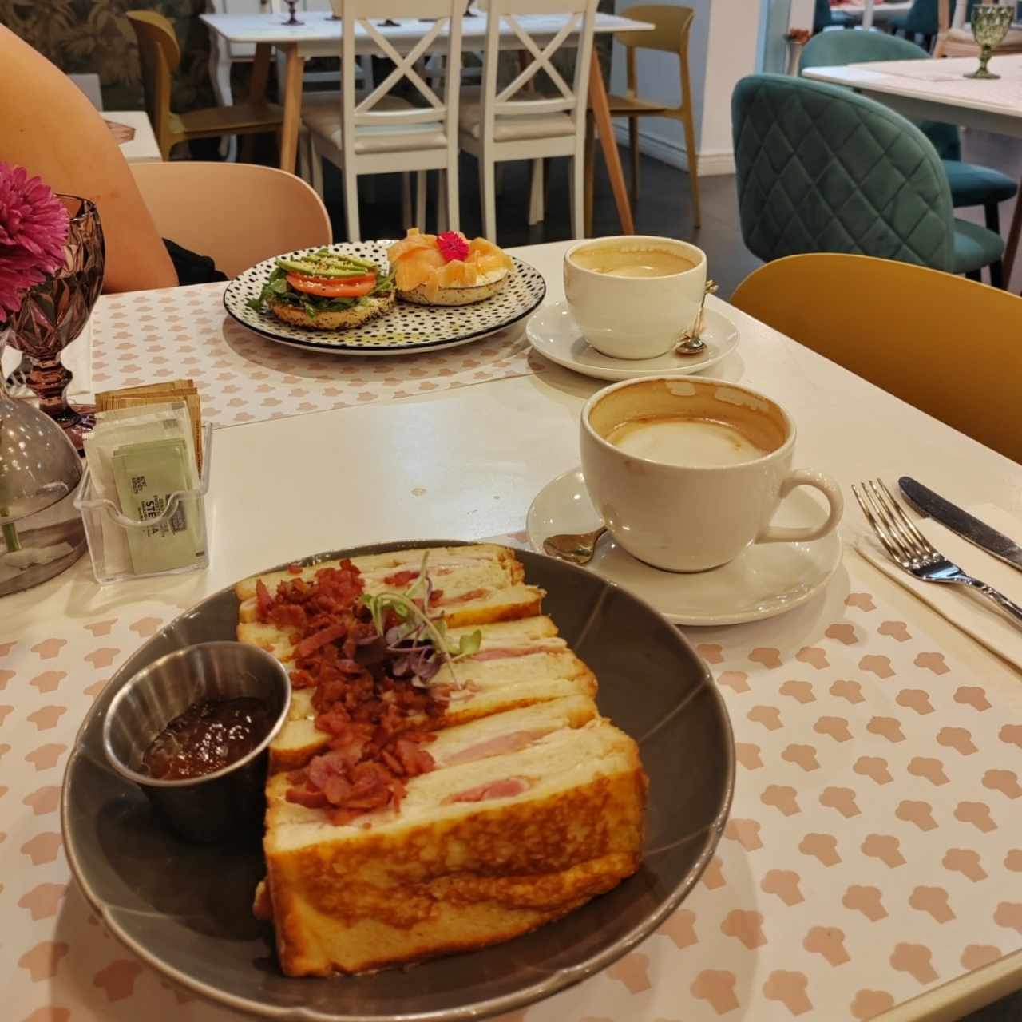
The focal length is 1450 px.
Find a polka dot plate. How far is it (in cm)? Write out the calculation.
Pixel: (396, 321)
Edge pixels: (223, 306), (528, 312)
Apparent span = √((528 - 223)² + (312 - 306)²) = 305 px
Actual span ≈ 20.8 cm
Distance from the camera = focal length · actual span / apparent span = 1450 · 20.8 / 305 = 98.9 cm
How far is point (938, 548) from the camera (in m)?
0.73
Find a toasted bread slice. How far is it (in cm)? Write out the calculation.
Pixel: (457, 854)
Edge pixels: (276, 916), (644, 790)
Apparent span = √((644 - 276)² + (916 - 790)²) = 389 px
Actual span ≈ 14.3 cm
Distance from the camera = focal length · actual span / apparent span = 1450 · 14.3 / 389 = 53.3 cm
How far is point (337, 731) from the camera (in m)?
0.57
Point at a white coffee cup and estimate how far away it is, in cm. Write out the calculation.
Pixel: (697, 489)
Edge pixels: (580, 441), (840, 513)
Apparent span = √((840 - 580)² + (513 - 441)²) = 270 px
Actual span ≈ 12.7 cm
Distance from the camera = focal length · actual span / apparent span = 1450 · 12.7 / 270 = 68.2 cm
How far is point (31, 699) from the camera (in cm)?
65.0
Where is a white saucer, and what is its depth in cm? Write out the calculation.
Pixel: (700, 591)
Edge pixels: (525, 526), (823, 584)
Apparent span = √((823 - 525)² + (584 - 526)²) = 304 px
Actual span ≈ 14.7 cm
Distance from the camera = focal length · actual span / apparent span = 1450 · 14.7 / 304 = 70.1 cm
